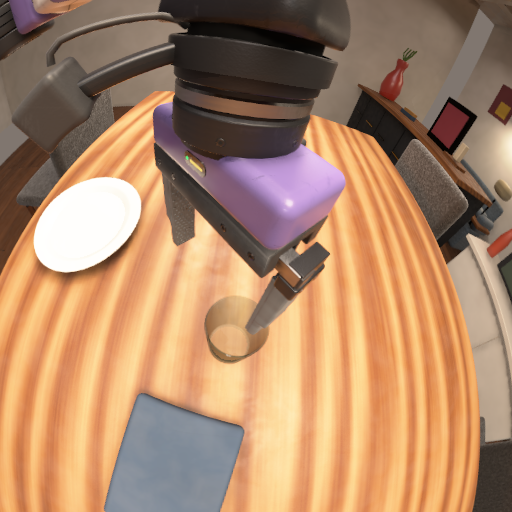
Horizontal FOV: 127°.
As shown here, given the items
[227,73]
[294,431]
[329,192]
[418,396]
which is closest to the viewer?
[227,73]

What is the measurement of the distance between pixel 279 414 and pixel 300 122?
0.324 metres

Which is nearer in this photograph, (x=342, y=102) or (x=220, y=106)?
(x=220, y=106)

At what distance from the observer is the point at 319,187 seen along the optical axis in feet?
0.278

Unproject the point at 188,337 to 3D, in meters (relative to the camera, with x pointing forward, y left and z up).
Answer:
(0.299, 0.094, -0.114)

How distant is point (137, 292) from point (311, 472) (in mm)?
372

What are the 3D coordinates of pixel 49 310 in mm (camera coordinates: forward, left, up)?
(258, 333, -88)

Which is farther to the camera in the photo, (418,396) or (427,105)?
(427,105)

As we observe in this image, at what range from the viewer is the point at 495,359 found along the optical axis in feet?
1.969

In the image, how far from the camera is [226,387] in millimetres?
271

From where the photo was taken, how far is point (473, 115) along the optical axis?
2.665 feet

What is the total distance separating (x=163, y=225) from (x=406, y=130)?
76.21 inches

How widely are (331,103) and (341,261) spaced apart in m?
2.802

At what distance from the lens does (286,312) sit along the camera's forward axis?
351 millimetres

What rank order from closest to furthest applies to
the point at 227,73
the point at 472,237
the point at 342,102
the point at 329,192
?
the point at 227,73
the point at 329,192
the point at 472,237
the point at 342,102

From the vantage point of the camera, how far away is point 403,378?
315 millimetres

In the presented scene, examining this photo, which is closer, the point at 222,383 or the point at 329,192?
the point at 329,192

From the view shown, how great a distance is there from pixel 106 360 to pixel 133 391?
0.191 feet

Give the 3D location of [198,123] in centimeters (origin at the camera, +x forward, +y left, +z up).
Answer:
(7.3, 2.1, 4.8)

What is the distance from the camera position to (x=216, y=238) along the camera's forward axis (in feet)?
1.324

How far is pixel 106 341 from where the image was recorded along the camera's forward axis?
10.41 inches

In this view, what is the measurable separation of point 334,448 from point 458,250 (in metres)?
2.943

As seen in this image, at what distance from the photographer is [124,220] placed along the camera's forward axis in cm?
37.5
